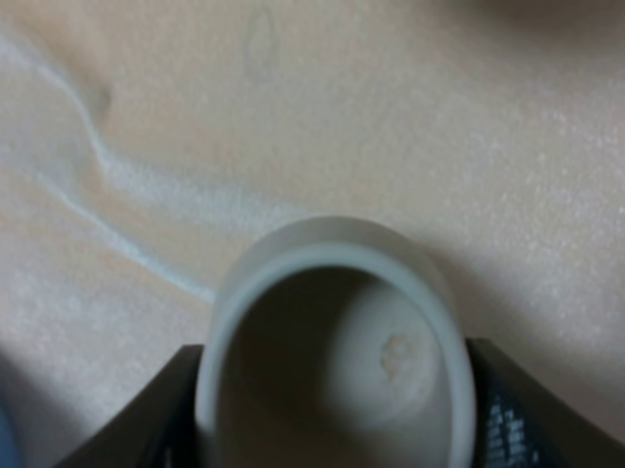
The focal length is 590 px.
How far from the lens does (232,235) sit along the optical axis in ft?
0.530

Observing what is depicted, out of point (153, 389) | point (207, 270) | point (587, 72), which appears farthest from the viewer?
point (207, 270)

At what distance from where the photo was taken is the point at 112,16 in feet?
0.500

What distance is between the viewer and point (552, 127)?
14.6 cm

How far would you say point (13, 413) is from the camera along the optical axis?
0.182 m

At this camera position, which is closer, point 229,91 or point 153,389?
point 153,389

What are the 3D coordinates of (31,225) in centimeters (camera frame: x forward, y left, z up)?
(16.8, 7.9, 0.3)

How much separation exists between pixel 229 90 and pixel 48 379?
0.333ft

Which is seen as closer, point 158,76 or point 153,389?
point 153,389

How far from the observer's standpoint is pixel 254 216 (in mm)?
160

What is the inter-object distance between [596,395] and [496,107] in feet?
0.266

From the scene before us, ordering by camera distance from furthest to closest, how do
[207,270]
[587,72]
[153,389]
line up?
[207,270]
[587,72]
[153,389]

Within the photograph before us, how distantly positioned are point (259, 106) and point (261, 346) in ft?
0.205

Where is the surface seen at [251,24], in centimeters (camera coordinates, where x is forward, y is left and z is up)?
(14.9, 1.6, 5.2)

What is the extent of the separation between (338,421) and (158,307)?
6.7 centimetres

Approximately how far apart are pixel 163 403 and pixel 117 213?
0.286 feet

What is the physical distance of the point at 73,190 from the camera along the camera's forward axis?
0.164 meters

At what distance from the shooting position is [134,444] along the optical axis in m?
0.078

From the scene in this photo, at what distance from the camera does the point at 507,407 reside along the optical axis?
3.61 inches

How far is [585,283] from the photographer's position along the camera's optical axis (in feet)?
0.503

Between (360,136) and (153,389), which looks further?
(360,136)

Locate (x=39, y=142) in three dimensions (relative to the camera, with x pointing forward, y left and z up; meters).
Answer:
(0.163, 0.074, 0.025)
